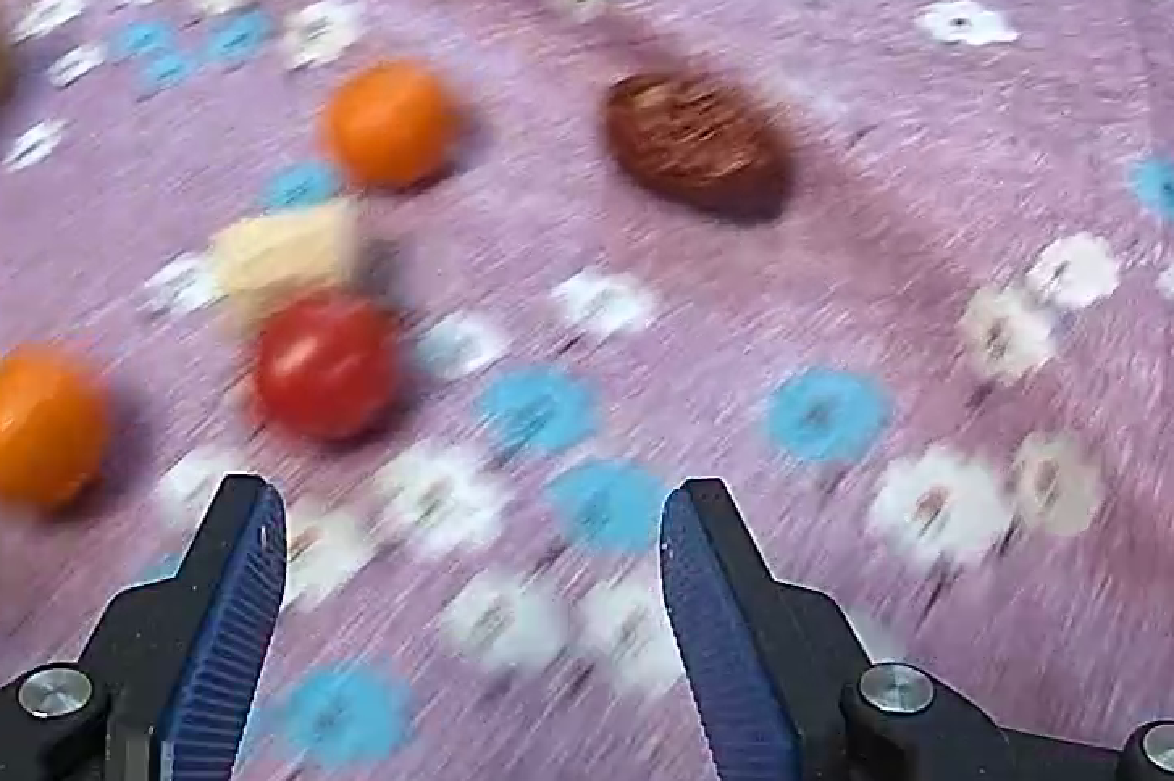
### width of the tomato at pixel (328, 346)?
~0.028 m

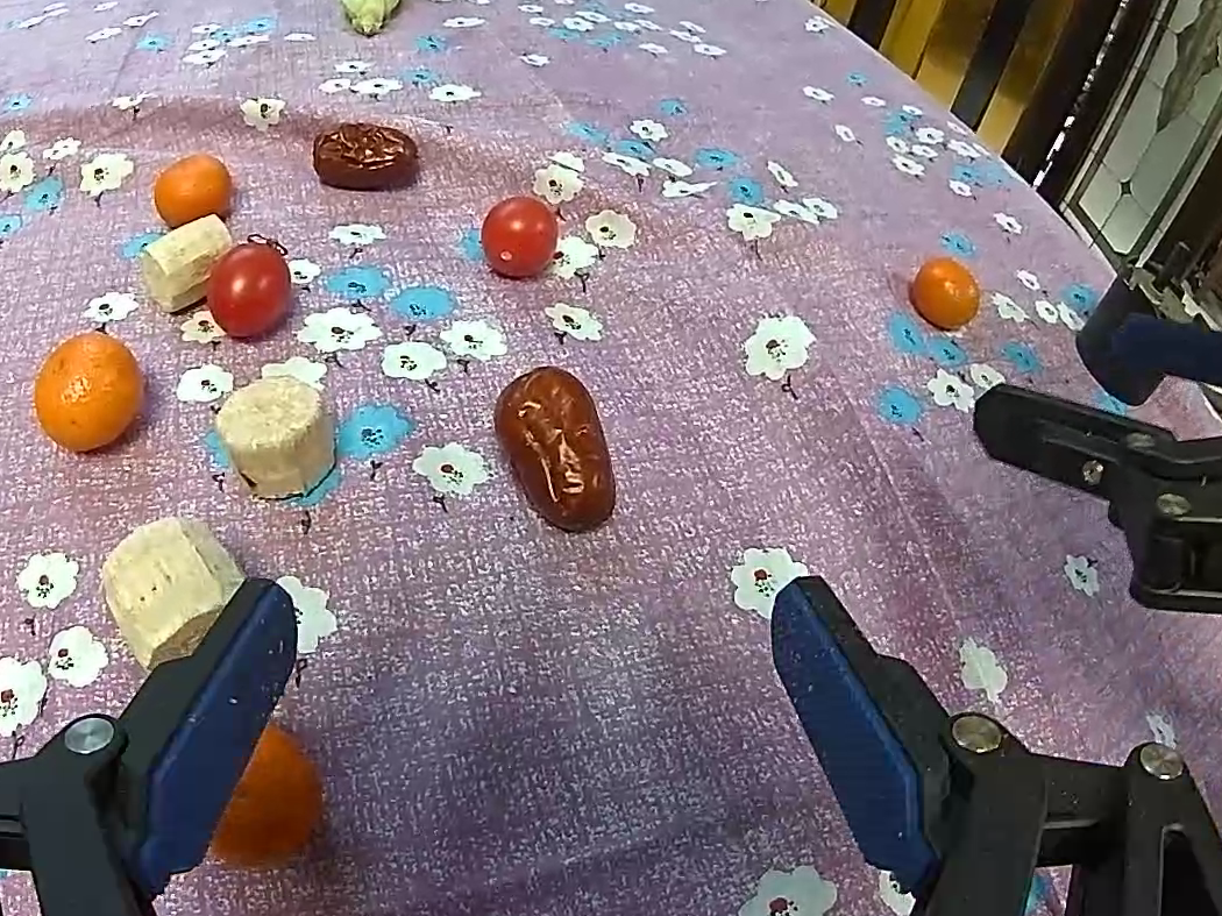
### width of the large brown date at pixel (552, 435)?
~0.027 m

